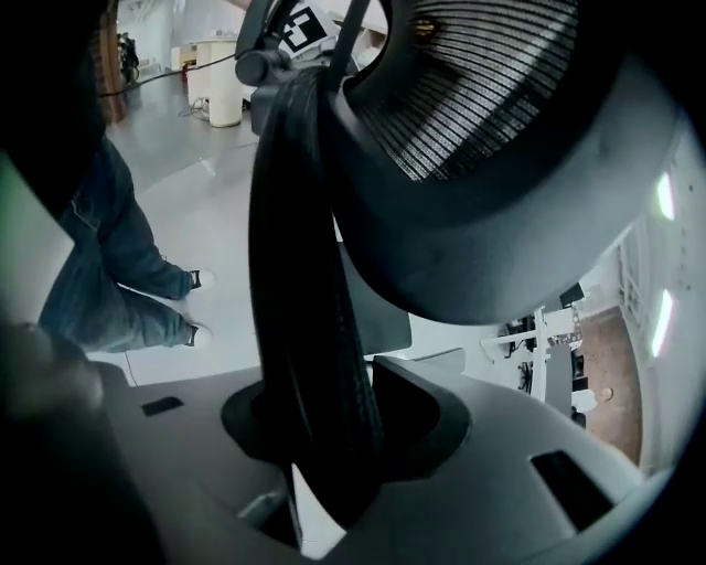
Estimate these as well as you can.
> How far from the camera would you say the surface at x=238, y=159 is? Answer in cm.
102.0cm
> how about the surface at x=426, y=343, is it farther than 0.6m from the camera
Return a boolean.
true
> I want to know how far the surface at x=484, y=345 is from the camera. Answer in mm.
1653mm
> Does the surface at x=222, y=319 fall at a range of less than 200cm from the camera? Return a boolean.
true
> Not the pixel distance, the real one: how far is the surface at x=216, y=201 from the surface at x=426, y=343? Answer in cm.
197.2cm
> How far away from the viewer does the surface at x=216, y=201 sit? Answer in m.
0.907m
